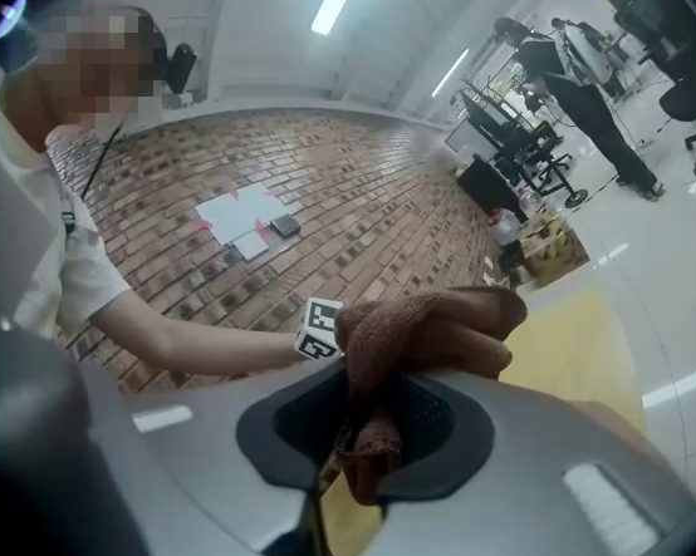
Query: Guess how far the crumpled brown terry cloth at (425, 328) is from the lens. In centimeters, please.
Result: Roughly 9.3 centimeters.
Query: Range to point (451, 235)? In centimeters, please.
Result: Its depth is about 122.2 centimeters.
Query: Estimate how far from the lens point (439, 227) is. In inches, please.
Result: 46.6 inches from the camera.
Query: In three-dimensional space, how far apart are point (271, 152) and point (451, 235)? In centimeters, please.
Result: Around 126.9 centimeters.
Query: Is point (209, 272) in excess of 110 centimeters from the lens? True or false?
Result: False
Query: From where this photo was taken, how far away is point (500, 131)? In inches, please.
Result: The depth is 54.1 inches.
